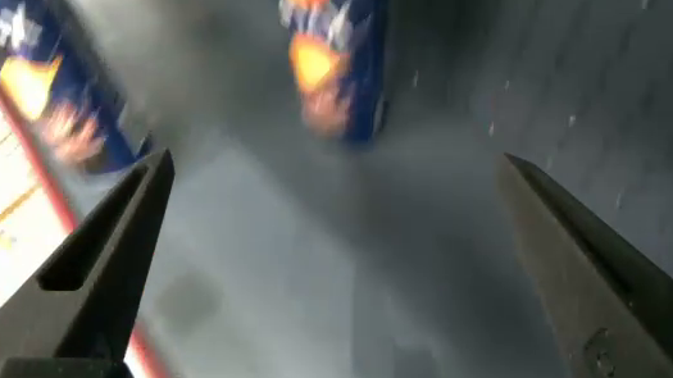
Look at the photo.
Which is closest to the camera between point (522, 147) and point (276, 351)?
Answer: point (276, 351)
What's the camera depth reading for point (235, 327)? (Unit: cm) Digits only.
Answer: 29
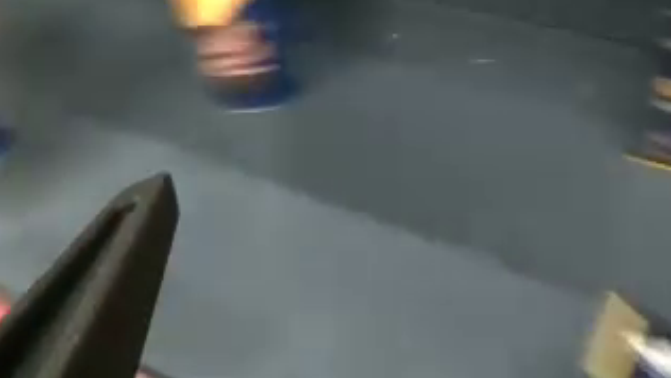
Which is closest to the camera between point (247, 119) and point (332, 241)?
Answer: point (332, 241)
What's the camera depth reading for point (345, 245)? (Unit: cm) Digits only.
Answer: 40
